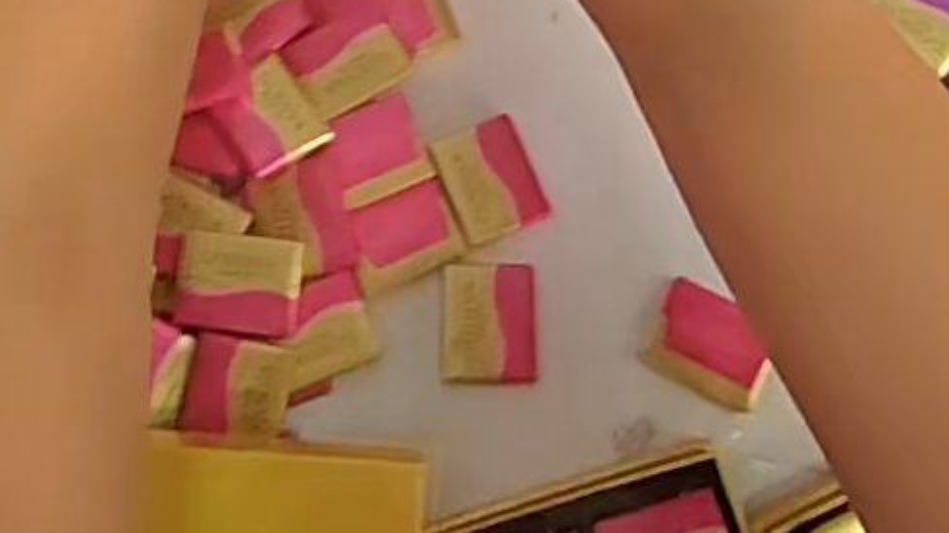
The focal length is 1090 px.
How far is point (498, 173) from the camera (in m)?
0.38
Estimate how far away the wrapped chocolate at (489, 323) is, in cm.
37.4
